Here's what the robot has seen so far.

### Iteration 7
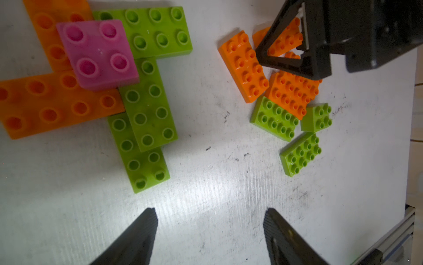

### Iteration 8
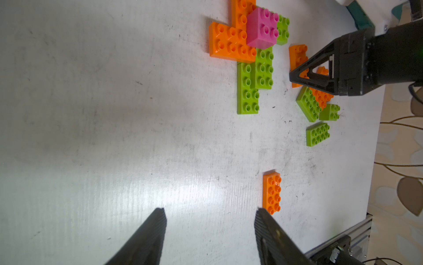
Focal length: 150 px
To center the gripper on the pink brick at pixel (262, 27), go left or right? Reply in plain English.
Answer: The answer is right.
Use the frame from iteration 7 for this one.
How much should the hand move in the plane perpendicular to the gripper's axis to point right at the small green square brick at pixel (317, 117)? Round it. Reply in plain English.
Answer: The offset is 6 in to the right and 1 in up.
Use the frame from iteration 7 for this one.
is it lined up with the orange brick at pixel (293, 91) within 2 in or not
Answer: No.
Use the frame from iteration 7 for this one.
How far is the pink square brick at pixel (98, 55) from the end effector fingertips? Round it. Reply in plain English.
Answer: About 4 in from the pink square brick at pixel (98, 55).
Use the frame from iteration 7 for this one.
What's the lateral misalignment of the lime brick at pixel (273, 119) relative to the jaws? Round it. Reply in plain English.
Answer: Around 3 in to the right.
